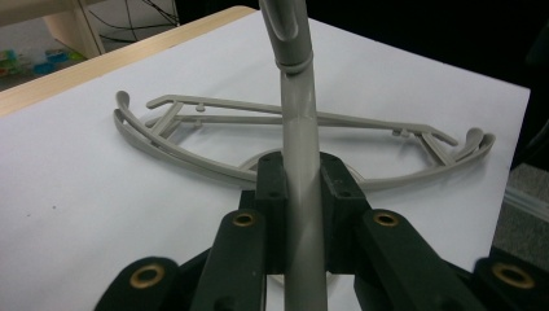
[INFO] the point at [62, 176] or the point at [232, 35] farther away: the point at [232, 35]
[INFO] further back: the point at [79, 68] or the point at [91, 183]: the point at [79, 68]
[INFO] the point at [70, 205] range from camera: 0.26 m
